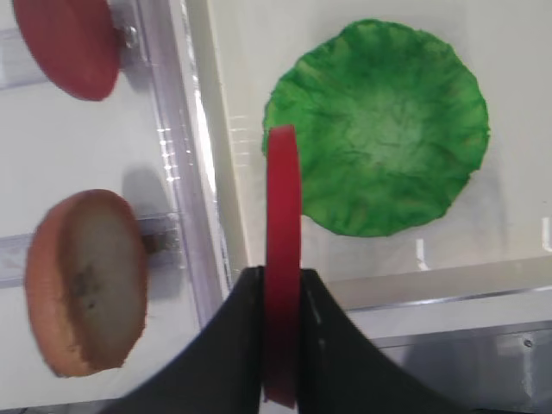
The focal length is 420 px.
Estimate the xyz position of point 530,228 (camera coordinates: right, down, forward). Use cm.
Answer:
(15.6, 2.5, 26.2)

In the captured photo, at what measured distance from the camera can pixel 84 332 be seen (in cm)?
19.0

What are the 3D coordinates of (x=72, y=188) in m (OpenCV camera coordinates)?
(-0.132, 0.000, 0.273)

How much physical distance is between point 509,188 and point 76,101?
26.9 cm

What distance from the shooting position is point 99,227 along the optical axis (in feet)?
0.718

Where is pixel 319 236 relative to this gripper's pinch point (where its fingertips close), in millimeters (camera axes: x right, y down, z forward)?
(26, 3, 148)

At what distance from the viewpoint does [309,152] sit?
24.1cm

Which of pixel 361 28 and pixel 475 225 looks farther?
pixel 475 225

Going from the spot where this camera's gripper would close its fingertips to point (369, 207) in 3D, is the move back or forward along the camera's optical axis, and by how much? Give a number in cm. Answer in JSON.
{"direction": "forward", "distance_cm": 12.2}

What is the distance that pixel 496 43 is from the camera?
0.790 feet

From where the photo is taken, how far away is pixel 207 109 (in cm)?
25.6

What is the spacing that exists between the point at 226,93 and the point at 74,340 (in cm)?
15.3

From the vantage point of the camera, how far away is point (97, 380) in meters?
0.302

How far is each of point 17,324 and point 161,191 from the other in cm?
14.1

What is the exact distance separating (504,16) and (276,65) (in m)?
0.130

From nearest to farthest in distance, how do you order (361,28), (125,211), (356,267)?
1. (361,28)
2. (125,211)
3. (356,267)

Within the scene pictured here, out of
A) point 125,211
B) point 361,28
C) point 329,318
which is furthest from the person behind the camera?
point 125,211

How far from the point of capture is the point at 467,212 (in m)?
0.262

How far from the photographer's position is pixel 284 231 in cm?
9.9

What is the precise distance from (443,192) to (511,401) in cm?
16.5

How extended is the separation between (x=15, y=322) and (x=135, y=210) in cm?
11.9

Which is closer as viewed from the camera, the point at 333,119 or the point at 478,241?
the point at 333,119

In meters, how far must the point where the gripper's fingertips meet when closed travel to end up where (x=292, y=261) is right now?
0.026

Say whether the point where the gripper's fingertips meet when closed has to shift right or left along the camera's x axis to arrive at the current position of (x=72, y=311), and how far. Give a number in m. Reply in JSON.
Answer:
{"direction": "left", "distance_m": 0.090}

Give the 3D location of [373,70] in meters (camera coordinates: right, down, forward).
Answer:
(0.052, -0.064, 0.230)

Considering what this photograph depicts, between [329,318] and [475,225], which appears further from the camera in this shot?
[475,225]

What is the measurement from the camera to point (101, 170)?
0.886ft
